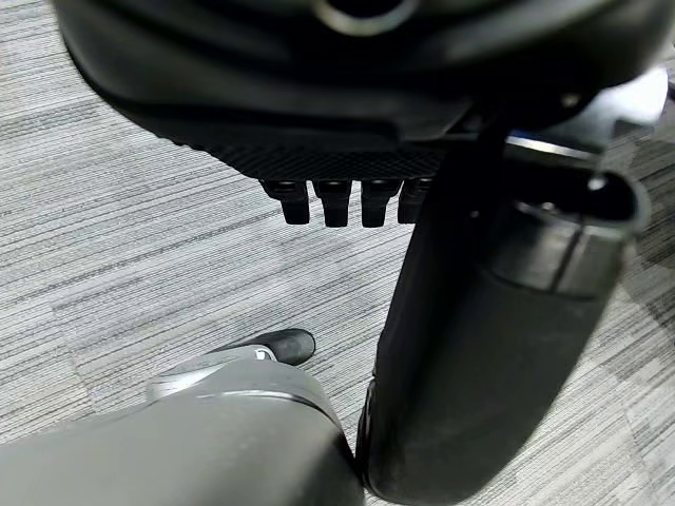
Q: How far from the camera would you say the spot at (63, 235) is? Roughly is fine.
A: The distance from the camera to the spot at (63, 235) is 528 millimeters.
Q: How far from the camera would you say the spot at (272, 246) is? Roughly is fine.
A: The distance from the camera to the spot at (272, 246) is 606 millimeters.
Q: How far from the camera would you say the spot at (167, 411) is? Roughly is fine.
A: The distance from the camera to the spot at (167, 411) is 125 millimeters.
Q: How far from the camera would you say the spot at (186, 477) is? Roughly is fine.
A: The distance from the camera to the spot at (186, 477) is 94 millimeters.
Q: How far from the camera would you say the spot at (123, 331) is? Roughly is fine.
A: The distance from the camera to the spot at (123, 331) is 533 millimeters.
Q: How far from the camera would you say the spot at (108, 325) is? Roughly is fine.
A: The distance from the camera to the spot at (108, 325) is 528 millimeters.
Q: Camera distance of the spot at (13, 410)? Roughly is fine.
A: The distance from the camera to the spot at (13, 410) comes out to 485 millimeters.
